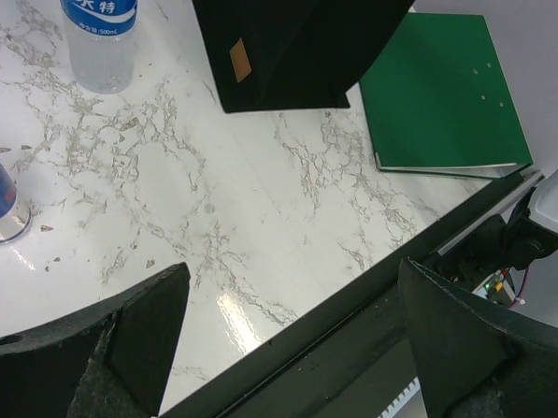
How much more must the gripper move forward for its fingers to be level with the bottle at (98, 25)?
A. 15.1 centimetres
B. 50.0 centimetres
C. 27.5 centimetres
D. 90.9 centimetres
C
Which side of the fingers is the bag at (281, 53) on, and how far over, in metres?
0.013 metres to the left
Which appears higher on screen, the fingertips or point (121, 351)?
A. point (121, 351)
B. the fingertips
B
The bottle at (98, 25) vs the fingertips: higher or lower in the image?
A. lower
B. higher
B
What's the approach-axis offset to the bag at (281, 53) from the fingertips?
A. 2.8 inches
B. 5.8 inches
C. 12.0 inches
C
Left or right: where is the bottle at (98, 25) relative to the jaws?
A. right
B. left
B
